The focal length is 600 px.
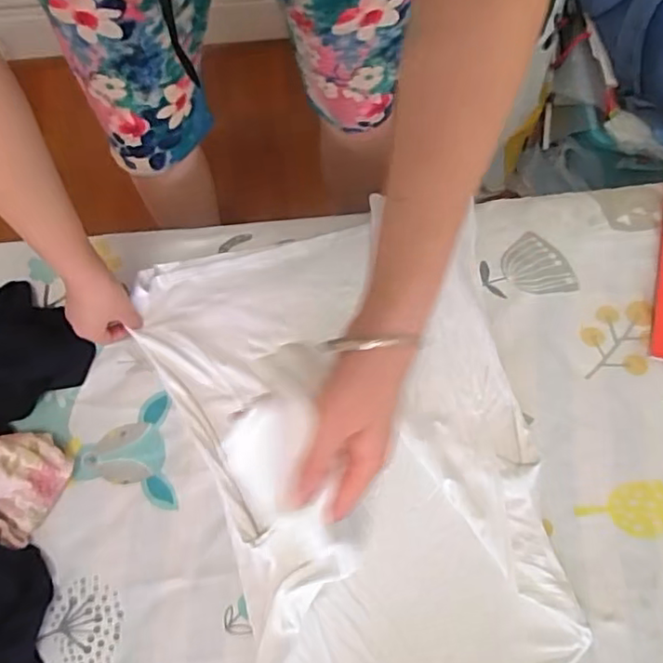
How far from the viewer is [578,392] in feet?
2.24

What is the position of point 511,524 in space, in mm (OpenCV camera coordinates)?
(194, 210, 629)

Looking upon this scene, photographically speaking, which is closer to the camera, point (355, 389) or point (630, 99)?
point (355, 389)

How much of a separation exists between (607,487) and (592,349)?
0.524 ft

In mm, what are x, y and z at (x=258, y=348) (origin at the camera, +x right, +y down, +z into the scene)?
(-86, 23, 709)

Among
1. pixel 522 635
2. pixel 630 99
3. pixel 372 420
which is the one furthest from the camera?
pixel 630 99

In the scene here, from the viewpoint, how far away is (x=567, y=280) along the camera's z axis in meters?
0.73

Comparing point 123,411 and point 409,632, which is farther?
point 123,411

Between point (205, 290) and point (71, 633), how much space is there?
40.2cm

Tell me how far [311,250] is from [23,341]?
34.5cm

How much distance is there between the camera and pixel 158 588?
63.1cm

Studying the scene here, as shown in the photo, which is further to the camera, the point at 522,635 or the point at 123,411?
the point at 123,411

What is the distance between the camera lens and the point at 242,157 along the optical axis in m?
1.42

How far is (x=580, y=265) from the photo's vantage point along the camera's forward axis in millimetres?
735

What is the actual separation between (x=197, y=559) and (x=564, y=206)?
606mm

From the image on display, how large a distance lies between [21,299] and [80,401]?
0.431ft

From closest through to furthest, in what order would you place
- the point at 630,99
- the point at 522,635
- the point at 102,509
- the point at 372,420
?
the point at 372,420, the point at 522,635, the point at 102,509, the point at 630,99

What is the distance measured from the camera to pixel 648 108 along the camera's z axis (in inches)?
37.82

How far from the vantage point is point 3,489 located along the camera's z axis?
622mm

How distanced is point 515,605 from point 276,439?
15.05 inches

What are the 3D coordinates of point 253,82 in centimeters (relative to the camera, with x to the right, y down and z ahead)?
(-18.0, -57.2, 144.6)

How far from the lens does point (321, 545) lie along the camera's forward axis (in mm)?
370

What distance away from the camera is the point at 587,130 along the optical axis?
1.08m
